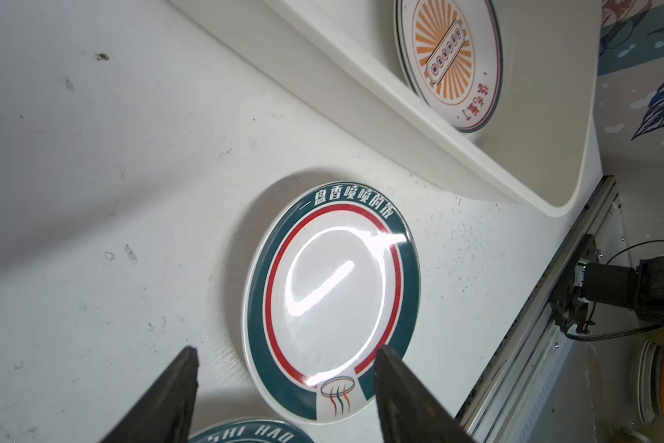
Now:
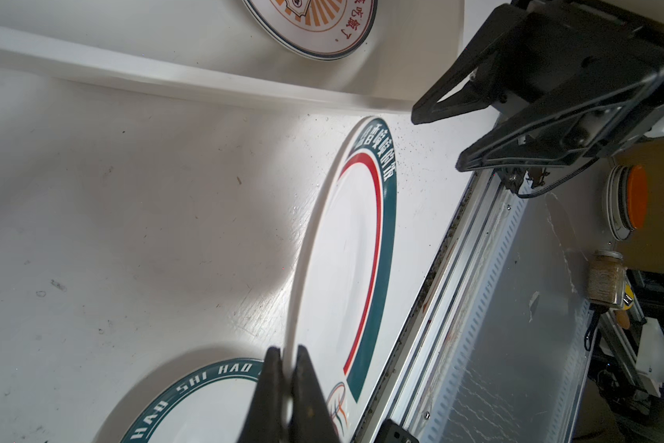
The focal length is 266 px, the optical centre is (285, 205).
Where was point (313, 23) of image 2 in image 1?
[442, 94]
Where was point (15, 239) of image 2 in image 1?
[112, 183]
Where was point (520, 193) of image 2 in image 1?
[569, 332]
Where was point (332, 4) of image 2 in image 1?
[459, 85]
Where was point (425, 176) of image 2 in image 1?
[491, 280]
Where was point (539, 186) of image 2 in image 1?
[583, 333]
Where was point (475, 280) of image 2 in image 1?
[515, 417]
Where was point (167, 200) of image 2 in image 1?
[268, 204]
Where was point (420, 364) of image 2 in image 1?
out of view
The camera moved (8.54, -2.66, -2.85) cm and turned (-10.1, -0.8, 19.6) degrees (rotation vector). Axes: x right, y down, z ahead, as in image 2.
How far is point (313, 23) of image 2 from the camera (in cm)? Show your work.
Match in image 1: (442, 94)
Lens distortion: small, but non-square pixels can throw off triangulation
Estimated depth ≈ 27.9 cm
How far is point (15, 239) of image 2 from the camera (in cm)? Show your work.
Match in image 1: (112, 183)
Lens distortion: small
With the camera's turn undone = (112, 183) rotated by (10.1, 0.8, -19.6) degrees = (110, 196)
Parallax in x = 110 − 15 = 95 px
Pixels from centre = 110 − 285 = -175 px
Depth = (focal length × move right − pixels from centre × move ahead) ÷ parallax = (266 × 8.54 − (-175) × (-2.85)) ÷ 95 = (2271.64 − 498.75) ÷ 95 = 1772.89 ÷ 95 = 18.7 cm
